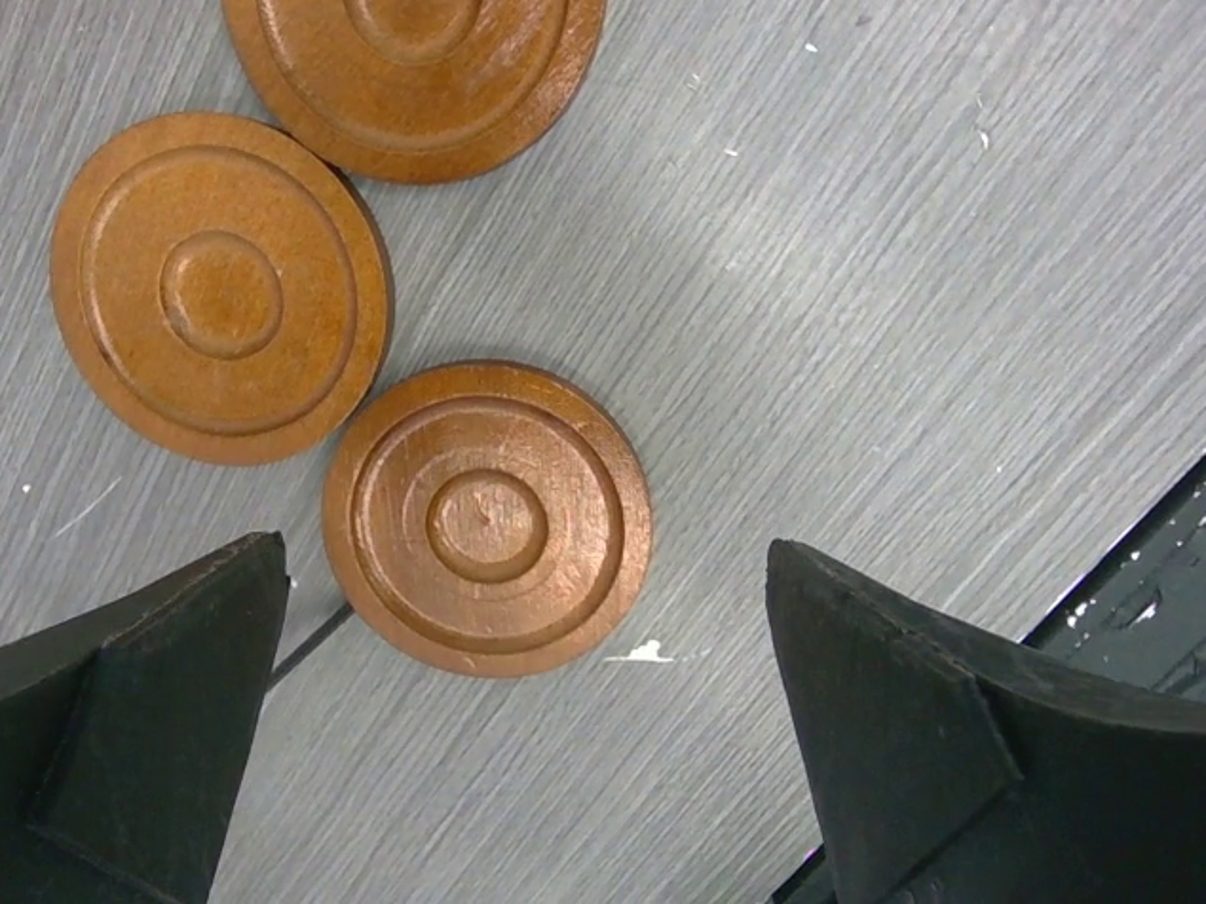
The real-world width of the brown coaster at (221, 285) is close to 0.109 m.
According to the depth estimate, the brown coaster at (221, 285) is 0.261 m from the camera.
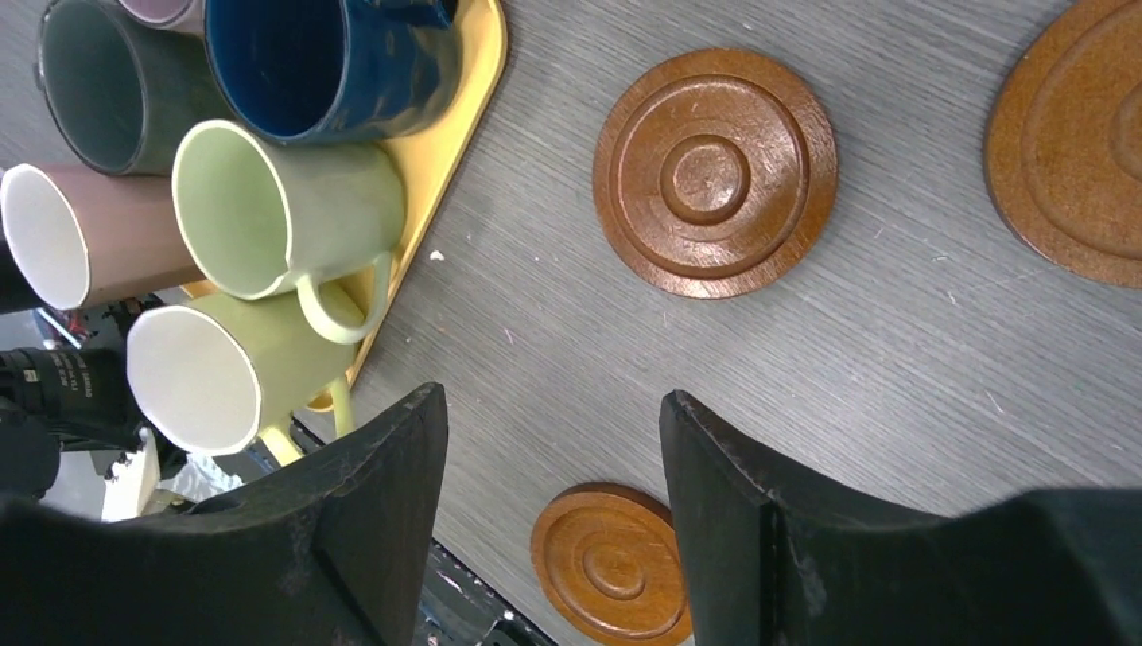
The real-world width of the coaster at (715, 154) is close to 0.107 m.
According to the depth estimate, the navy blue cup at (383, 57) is 0.249 m from the camera.
